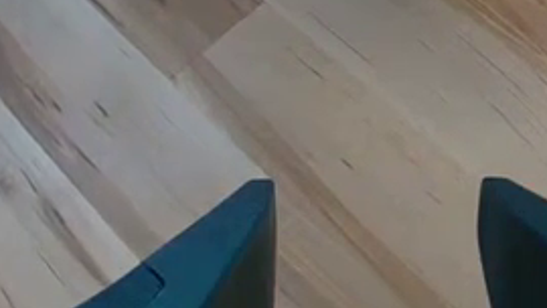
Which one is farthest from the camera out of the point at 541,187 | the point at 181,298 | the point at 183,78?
the point at 183,78

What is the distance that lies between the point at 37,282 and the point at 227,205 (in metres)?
0.12

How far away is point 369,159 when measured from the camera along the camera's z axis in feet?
0.67

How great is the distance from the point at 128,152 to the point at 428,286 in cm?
10.0

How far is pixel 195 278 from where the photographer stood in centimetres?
7.3

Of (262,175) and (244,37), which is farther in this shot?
(244,37)

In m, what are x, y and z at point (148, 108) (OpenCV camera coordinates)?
(-0.040, -0.015, 0.217)

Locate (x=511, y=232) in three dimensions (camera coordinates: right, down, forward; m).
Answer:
(0.033, 0.011, 0.090)

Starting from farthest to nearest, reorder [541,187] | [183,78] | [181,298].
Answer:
[183,78] → [541,187] → [181,298]

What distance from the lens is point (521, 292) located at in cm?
8.8

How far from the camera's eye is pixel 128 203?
20.5 cm

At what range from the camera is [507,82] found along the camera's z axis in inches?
8.23

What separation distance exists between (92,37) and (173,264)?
17.1cm

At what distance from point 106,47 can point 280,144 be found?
0.07m

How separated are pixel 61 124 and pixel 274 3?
3.22 inches

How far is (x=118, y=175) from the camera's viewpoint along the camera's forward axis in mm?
209

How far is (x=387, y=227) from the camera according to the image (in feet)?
0.64

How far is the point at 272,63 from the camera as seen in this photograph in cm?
21.9

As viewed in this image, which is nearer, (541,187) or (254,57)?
(541,187)

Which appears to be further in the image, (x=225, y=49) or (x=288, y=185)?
(x=225, y=49)

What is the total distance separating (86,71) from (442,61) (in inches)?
4.70

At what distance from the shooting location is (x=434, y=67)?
0.701 ft

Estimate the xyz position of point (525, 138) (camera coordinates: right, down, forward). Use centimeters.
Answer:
(7.9, -0.5, 20.1)
